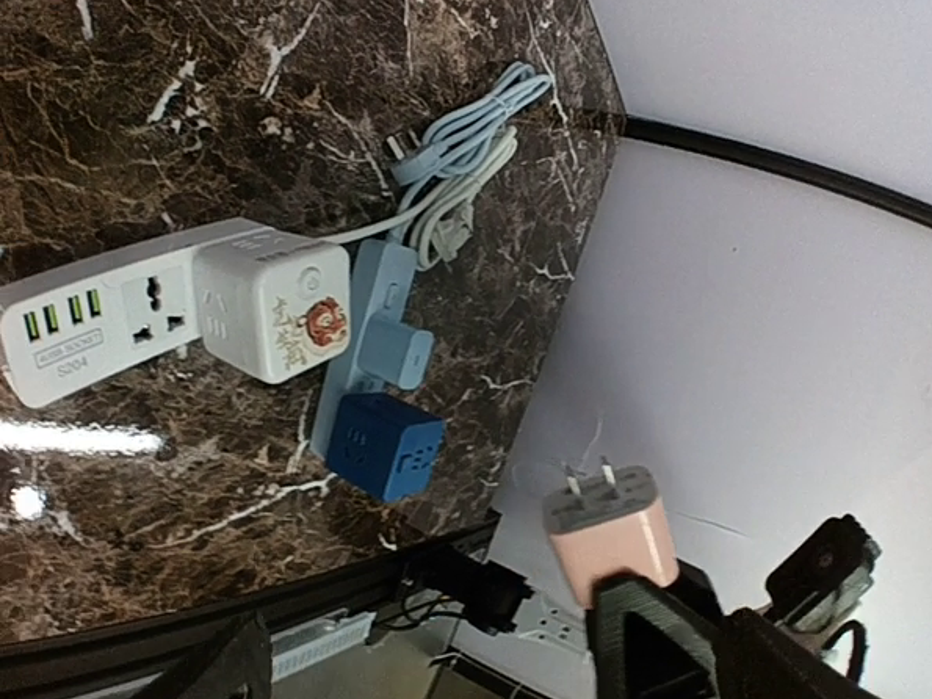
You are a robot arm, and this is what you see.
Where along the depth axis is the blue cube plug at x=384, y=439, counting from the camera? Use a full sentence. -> Looking through the camera, the blue cube plug at x=384, y=439 is about 14.1 inches away.
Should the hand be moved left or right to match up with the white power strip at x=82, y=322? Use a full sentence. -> The side of the gripper that the white power strip at x=82, y=322 is on is the left.
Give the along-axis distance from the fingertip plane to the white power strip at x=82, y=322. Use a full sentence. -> The axial distance from the jaws to the white power strip at x=82, y=322 is 4.5 inches.
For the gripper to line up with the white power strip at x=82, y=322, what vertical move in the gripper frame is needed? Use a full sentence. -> According to the wrist camera, the white power strip at x=82, y=322 sits relative to the claw's center line at 1.1 inches up.
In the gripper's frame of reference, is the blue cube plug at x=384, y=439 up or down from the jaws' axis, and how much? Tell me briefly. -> The gripper should go 4.1 inches down.
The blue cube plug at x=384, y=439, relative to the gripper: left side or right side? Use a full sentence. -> Compared with the jaws, the blue cube plug at x=384, y=439 is off to the left.
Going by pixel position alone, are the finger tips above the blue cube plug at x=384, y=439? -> No.
